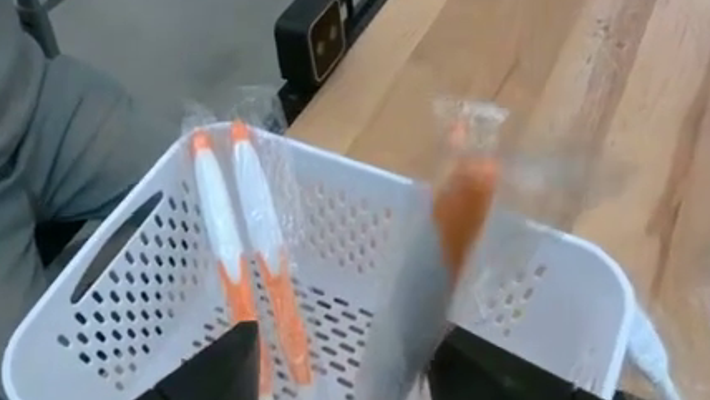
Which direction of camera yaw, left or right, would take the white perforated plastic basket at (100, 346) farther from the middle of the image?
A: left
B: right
B: right
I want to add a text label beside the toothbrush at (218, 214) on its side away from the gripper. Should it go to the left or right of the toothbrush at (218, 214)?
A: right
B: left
B: left
